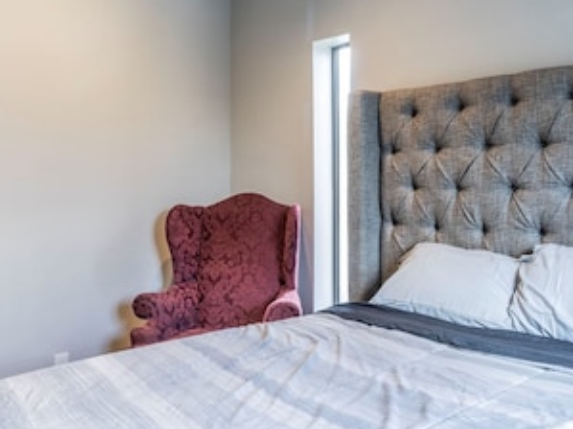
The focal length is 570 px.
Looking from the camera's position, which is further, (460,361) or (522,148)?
(522,148)

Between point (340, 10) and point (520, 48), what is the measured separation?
0.83m

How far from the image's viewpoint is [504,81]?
2.13m

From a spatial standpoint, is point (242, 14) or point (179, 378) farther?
point (242, 14)

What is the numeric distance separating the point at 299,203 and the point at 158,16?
1224mm

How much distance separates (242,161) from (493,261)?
156cm

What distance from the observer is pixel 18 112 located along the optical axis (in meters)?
2.36

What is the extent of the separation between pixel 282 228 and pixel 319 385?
147cm

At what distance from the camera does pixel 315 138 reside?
2.81 metres

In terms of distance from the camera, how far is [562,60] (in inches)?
81.9

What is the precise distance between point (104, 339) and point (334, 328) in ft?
4.68

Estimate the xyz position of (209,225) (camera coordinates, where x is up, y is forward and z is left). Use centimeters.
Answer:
(-5, 295, 41)

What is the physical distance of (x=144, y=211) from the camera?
2.88 meters

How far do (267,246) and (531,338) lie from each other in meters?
1.31

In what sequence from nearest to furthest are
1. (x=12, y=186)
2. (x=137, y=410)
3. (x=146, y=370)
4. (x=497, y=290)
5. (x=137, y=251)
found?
(x=137, y=410) < (x=146, y=370) < (x=497, y=290) < (x=12, y=186) < (x=137, y=251)

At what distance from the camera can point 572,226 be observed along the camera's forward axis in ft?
6.53

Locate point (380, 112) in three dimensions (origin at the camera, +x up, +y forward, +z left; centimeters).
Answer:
(43, 244, -37)

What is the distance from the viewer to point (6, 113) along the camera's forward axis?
7.62 feet

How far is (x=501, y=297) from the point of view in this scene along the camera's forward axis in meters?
1.90

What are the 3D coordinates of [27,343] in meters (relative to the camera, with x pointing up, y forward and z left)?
(-0.59, 2.45, 1.18)

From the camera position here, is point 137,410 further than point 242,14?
No

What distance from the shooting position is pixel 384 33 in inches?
98.5

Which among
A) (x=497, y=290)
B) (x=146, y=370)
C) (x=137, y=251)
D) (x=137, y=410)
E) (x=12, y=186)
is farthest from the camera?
(x=137, y=251)
